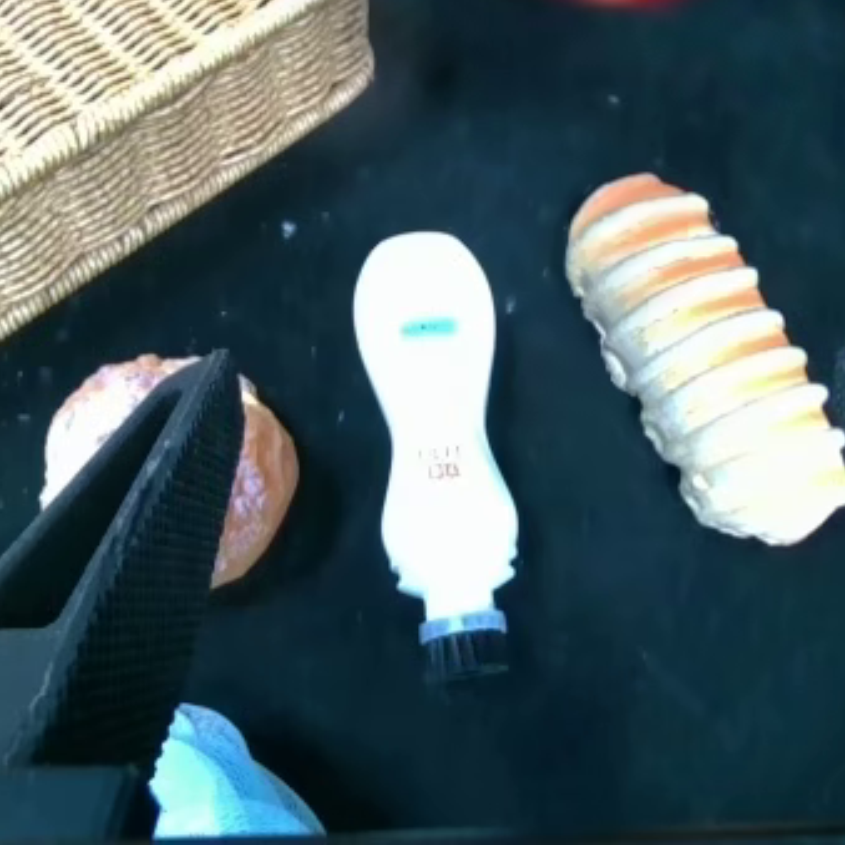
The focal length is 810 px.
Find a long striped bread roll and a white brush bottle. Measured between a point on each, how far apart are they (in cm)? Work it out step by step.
Long striped bread roll: pixel (701, 357), depth ≈ 27.4 cm
White brush bottle: pixel (424, 300), depth ≈ 27.2 cm
Gap across the image ≈ 9.6 cm
Depth gap = 27.4 - 27.2 = 0.2 cm
Total distance = sqrt(gap across the image^2 + depth gap^2) = sqrt(9.6^2 + 0.2^2) = 9.6 cm
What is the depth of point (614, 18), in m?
0.381
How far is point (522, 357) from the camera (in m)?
0.305
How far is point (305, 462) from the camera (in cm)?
28.1
